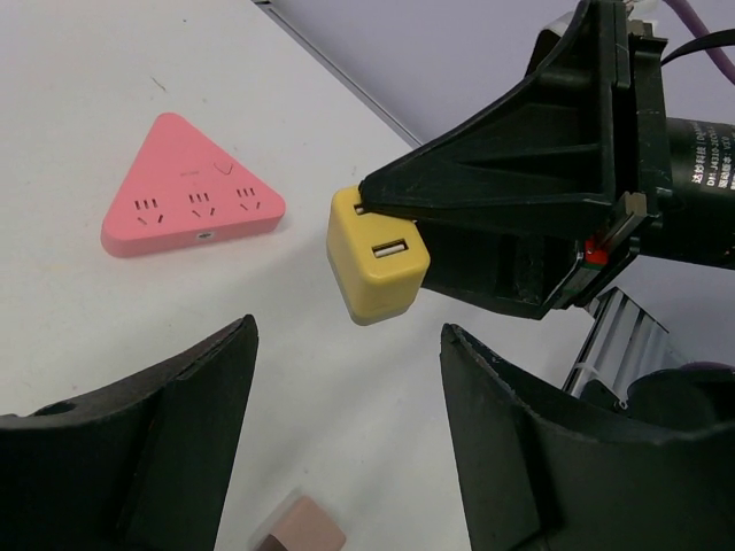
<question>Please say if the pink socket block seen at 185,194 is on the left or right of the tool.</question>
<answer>left</answer>
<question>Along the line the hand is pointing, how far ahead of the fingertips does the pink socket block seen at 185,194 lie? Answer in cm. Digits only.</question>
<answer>20.4</answer>
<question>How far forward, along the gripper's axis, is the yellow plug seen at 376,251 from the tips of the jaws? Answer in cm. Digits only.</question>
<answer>2.5</answer>
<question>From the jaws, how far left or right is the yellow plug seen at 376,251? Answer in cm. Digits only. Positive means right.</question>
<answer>+0.9</answer>
